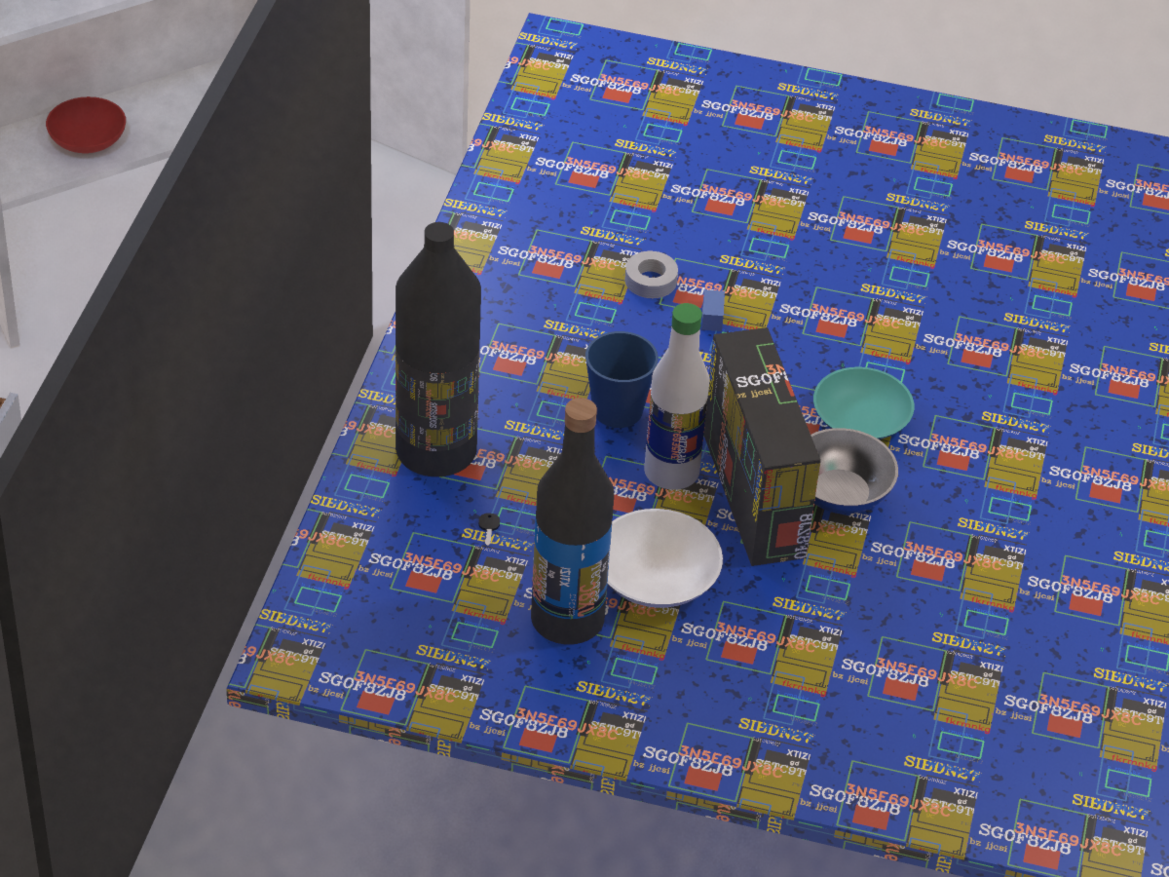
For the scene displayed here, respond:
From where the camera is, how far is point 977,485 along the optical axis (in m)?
3.10

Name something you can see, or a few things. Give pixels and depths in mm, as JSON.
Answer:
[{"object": "bowl", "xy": [864, 401], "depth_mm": 3171}, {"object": "box", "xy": [761, 446], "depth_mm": 2910}]

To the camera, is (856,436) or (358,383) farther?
(358,383)

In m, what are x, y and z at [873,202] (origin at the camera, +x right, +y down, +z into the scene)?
(0.344, -0.282, 3.415)

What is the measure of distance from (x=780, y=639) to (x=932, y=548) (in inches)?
8.43

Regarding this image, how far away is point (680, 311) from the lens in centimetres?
292.7

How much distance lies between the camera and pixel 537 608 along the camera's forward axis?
2.90m

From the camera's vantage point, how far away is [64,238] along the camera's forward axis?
4.25 metres

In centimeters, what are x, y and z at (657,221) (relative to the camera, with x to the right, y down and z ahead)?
(8.5, -25.5, 337.3)

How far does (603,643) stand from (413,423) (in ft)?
1.04

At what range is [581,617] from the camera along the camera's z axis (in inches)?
113.53

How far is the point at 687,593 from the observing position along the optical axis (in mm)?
2957

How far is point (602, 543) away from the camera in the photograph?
9.255 feet

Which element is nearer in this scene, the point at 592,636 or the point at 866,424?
the point at 592,636

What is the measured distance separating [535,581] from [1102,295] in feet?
2.77

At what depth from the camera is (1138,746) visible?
2852mm

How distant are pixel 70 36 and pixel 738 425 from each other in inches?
70.20

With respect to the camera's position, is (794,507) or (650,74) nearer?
(794,507)
